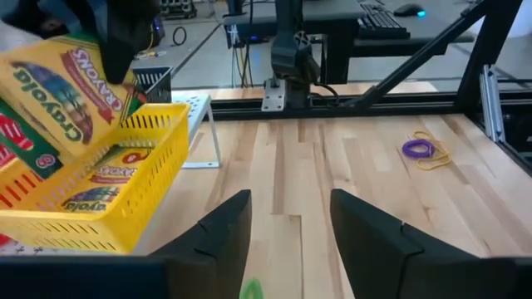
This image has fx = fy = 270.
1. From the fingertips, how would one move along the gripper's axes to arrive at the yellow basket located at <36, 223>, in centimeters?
16.0 centimetres left, 4.7 centimetres down and 4.9 centimetres forward.
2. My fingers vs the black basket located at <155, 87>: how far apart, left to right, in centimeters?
For the black basket located at <155, 87>: 15.6 centimetres left.
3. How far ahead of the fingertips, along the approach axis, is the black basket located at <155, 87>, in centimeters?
25.7 centimetres.
